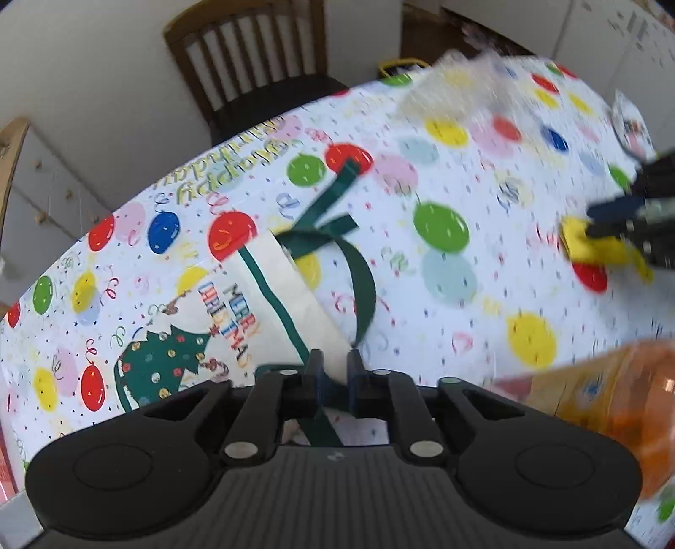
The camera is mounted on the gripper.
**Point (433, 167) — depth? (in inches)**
10.4

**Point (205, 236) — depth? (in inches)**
9.8

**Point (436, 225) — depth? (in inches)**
9.5

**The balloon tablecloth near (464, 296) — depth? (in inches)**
8.6

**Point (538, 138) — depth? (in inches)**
10.9

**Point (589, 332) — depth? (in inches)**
7.7

